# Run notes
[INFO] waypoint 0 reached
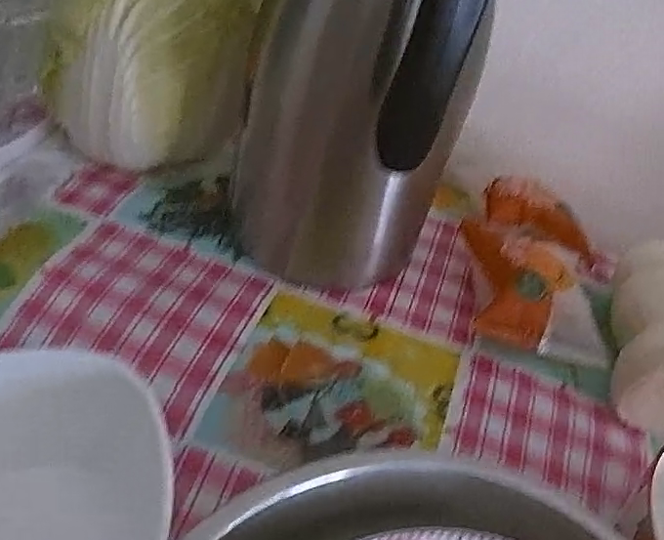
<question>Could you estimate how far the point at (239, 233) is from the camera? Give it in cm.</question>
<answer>Around 37.4 centimeters</answer>
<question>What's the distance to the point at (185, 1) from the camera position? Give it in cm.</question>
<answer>Around 30.8 centimeters</answer>
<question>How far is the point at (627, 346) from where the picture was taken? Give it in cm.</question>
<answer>Around 32.5 centimeters</answer>
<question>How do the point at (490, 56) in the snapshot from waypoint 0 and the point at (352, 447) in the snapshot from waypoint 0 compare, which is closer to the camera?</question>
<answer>The point at (352, 447) in the snapshot from waypoint 0</answer>
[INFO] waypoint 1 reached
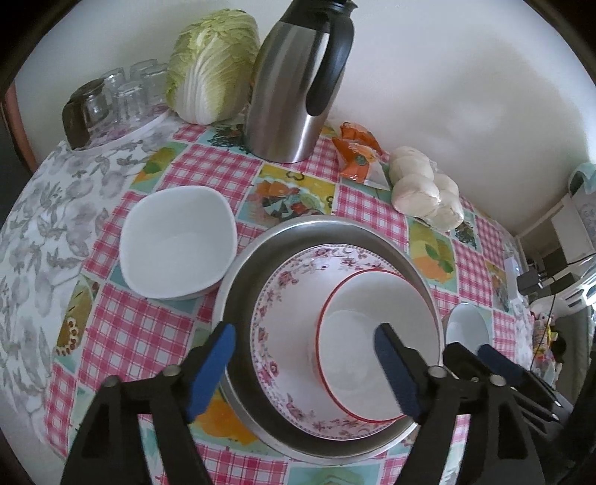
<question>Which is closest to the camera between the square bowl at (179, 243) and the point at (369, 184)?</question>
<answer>The square bowl at (179, 243)</answer>
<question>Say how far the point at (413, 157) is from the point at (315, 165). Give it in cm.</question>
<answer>Around 17.5 centimeters</answer>
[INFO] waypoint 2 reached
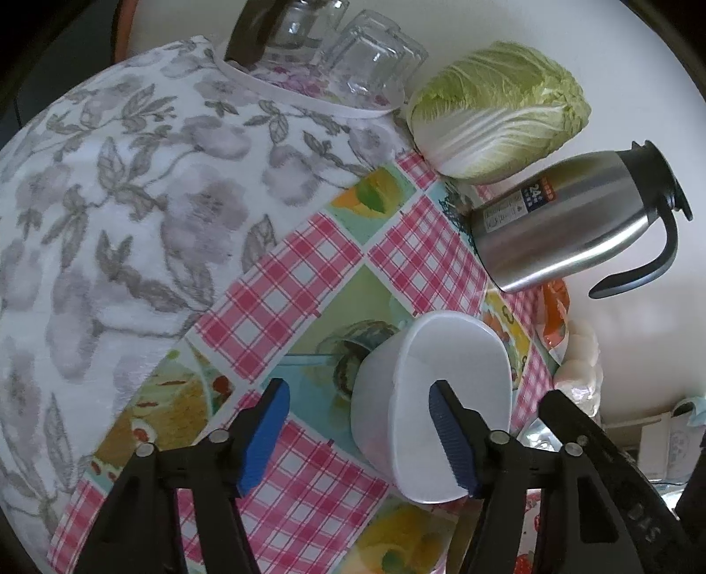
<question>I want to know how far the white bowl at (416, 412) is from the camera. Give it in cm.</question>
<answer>Around 18.9 centimeters</answer>
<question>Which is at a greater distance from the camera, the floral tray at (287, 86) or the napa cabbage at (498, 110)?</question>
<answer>The floral tray</answer>
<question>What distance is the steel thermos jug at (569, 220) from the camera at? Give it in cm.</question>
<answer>Around 20.0 centimeters</answer>
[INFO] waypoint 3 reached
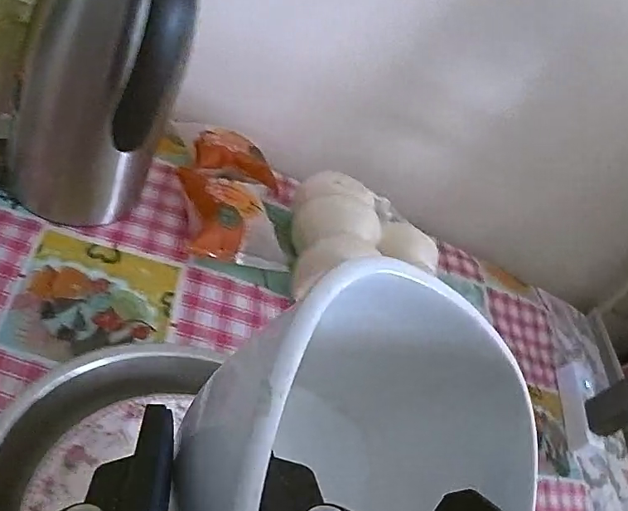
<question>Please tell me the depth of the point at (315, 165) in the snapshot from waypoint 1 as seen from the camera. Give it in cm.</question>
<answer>Around 35.2 centimeters</answer>
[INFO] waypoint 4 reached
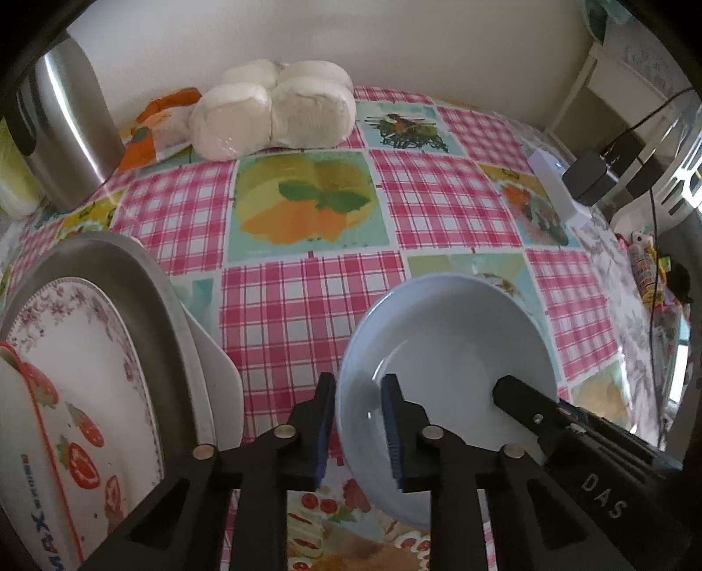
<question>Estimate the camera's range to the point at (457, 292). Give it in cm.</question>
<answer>Around 13.2 centimeters</answer>
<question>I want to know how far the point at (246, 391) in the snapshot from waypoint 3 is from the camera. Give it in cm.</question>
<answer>Around 9.0 centimeters</answer>
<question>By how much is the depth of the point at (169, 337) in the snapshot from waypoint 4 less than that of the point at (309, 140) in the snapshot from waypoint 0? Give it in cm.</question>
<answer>21.7 centimeters</answer>
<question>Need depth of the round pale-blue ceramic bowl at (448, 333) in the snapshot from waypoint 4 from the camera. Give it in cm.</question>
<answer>Around 14.5 centimeters</answer>
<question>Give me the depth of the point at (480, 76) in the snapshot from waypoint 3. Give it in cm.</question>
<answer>Around 53.6 centimeters</answer>
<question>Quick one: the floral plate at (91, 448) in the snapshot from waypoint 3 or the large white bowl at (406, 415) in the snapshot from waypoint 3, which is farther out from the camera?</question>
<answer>The floral plate</answer>
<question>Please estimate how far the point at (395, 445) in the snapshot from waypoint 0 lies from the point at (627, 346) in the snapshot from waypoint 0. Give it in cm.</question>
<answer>Around 15.6 centimeters</answer>
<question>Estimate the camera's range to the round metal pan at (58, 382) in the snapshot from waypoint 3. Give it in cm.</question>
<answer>Around 23.2 centimeters</answer>
